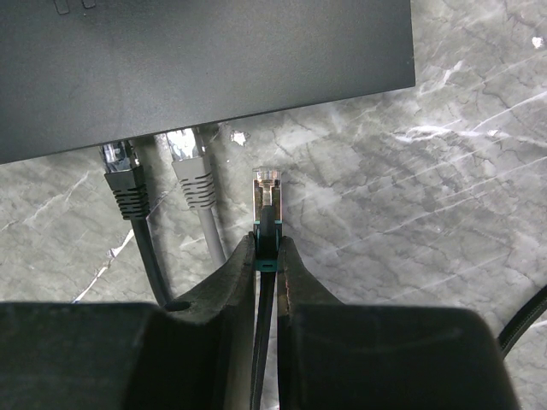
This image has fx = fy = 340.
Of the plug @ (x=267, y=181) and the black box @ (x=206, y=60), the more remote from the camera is the plug.
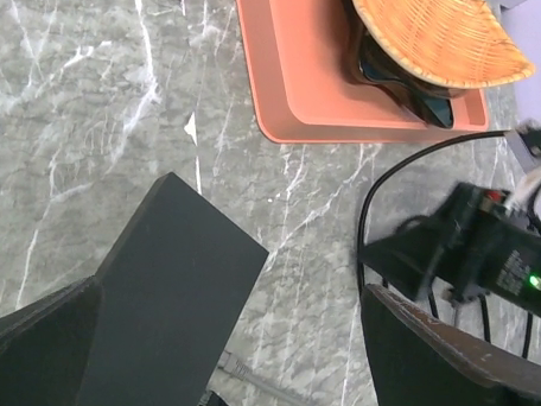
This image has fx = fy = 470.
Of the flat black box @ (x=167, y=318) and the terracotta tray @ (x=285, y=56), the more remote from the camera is the terracotta tray.
